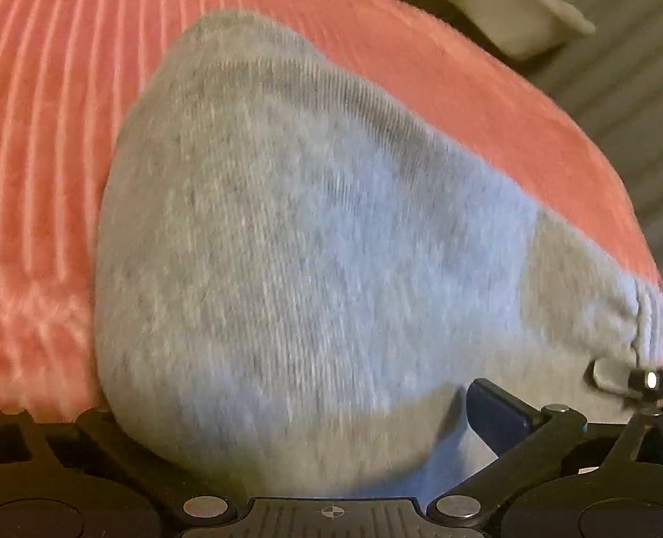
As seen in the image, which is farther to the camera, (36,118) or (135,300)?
(36,118)

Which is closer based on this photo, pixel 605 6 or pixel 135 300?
pixel 135 300

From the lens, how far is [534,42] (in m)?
1.244

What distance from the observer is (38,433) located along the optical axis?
0.072 metres

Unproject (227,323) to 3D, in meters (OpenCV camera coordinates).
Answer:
(-0.024, 0.012, 0.097)

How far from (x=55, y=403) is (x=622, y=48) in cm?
186.9

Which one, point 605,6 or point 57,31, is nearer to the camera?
point 57,31

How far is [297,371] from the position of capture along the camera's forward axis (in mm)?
102

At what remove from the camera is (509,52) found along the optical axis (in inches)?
51.32

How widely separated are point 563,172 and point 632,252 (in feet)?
0.662

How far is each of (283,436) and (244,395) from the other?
0.54 inches

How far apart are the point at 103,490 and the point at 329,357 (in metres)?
0.064

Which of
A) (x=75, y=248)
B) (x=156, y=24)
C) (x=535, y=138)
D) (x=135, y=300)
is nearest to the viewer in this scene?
(x=135, y=300)

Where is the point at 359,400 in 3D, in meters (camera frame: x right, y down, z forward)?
(0.007, 0.034, 0.110)

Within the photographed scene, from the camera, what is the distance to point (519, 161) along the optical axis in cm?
37.7

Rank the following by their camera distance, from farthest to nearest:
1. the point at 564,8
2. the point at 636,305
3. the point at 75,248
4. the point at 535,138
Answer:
the point at 564,8 > the point at 535,138 > the point at 636,305 > the point at 75,248

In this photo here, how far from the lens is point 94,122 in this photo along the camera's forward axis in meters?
0.146

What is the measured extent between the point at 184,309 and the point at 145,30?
167 mm

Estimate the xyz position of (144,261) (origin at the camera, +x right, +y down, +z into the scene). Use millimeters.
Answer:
(-45, -2, 99)

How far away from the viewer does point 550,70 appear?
1.520 meters

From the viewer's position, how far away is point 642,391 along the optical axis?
0.185m

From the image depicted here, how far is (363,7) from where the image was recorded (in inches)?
13.44

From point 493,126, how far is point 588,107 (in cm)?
137.8
